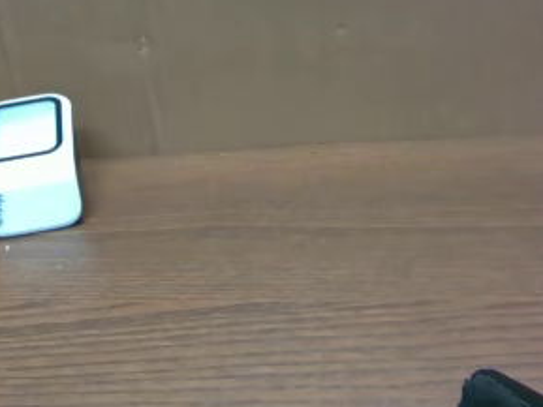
As seen in the photo, which lies farther from the camera: the spot at 425,77 or the spot at 213,274? Answer in a sentence. -> Between the spot at 425,77 and the spot at 213,274, the object deeper in the scene is the spot at 425,77.
How do the spot at 421,139 and the spot at 87,301 compare, which is closer to the camera? Answer in a sentence. -> From the camera's viewpoint, the closer of the spot at 421,139 and the spot at 87,301 is the spot at 87,301.
So which is further, the spot at 395,124 or the spot at 250,205? Answer in a sentence. -> Between the spot at 395,124 and the spot at 250,205, the more distant from the lens is the spot at 395,124.
